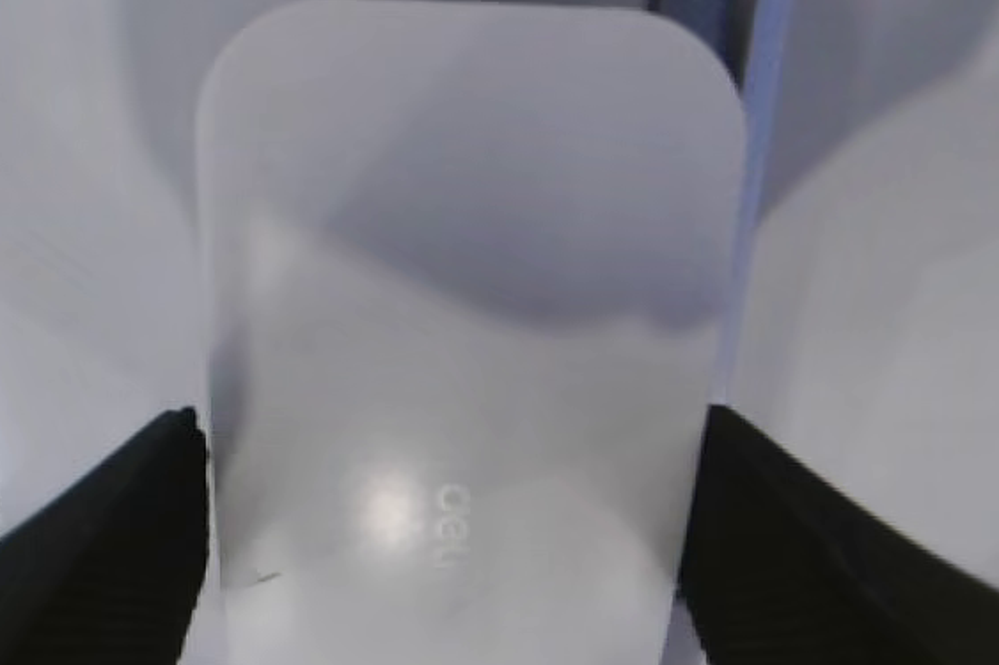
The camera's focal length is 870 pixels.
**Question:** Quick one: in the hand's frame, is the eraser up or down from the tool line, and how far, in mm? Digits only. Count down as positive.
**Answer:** -22

